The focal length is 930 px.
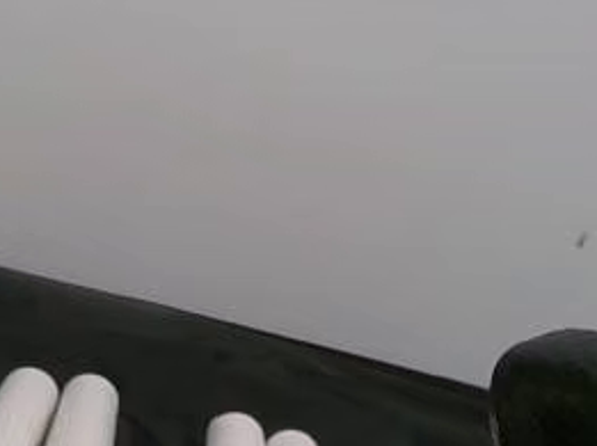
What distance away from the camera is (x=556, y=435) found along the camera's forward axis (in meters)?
0.09

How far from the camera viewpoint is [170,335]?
48.3 cm

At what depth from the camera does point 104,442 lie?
1.222ft

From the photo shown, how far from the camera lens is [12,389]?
1.282 feet

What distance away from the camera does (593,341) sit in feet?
0.32

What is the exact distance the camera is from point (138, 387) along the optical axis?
44.8 centimetres
